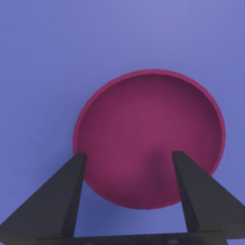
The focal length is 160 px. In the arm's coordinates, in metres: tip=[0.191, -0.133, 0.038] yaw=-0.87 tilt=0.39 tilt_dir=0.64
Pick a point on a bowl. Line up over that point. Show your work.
Bowl: pixel (146, 136)
Going straight down, the gripper lands at: (128, 137)
Error right in the picture: about 0.016 m
Error up in the picture: about 0.001 m
Picture right, in the arm's axes = (cos(yaw), sin(yaw)) = (cos(-0.87), sin(-0.87)) = (0.645, -0.764)
Picture up, in the arm's axes = (-sin(yaw), cos(yaw)) = (0.764, 0.645)
Move = error right * picture right + error up * picture up = 0.016 * (0.645, -0.764) + 0.001 * (0.764, 0.645) = (0.011, -0.012) m
Goal = tip + move = (0.191, -0.133) + (0.011, -0.012) = (0.202, -0.145) m
Length of the move = sqrt(0.011^2 + (-0.012)^2) = 0.016 m
Lined up already (within 0.02 m)? 0.016 < 0.02, so yes
